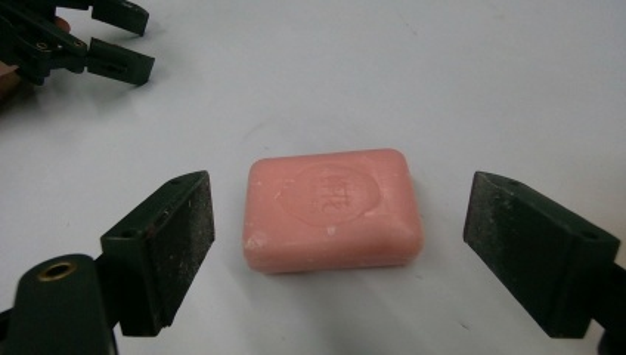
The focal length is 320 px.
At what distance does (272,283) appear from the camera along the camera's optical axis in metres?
0.151

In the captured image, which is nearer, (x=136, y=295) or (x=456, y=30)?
(x=136, y=295)

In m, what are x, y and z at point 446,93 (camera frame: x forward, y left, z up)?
(0.210, -0.088, 0.055)

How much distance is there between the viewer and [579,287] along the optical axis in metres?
0.064

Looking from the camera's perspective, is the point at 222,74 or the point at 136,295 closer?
the point at 136,295

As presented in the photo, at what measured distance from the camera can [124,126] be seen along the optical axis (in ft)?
0.728

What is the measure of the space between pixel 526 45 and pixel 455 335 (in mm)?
211

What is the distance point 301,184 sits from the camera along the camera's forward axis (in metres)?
0.147

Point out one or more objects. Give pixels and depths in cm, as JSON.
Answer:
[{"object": "soap", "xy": [332, 207], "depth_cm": 13.8}]

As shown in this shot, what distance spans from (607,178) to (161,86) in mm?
287

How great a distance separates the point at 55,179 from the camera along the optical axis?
0.656 ft

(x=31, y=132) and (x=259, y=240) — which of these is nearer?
(x=259, y=240)

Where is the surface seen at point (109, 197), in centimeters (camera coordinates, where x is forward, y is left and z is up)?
(18.8, 11.9, -1.2)

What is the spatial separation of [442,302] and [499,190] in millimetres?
76

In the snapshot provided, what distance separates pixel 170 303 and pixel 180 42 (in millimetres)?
265

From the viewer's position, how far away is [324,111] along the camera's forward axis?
0.694ft

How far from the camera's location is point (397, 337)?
133 millimetres

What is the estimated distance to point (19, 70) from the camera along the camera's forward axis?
0.686ft
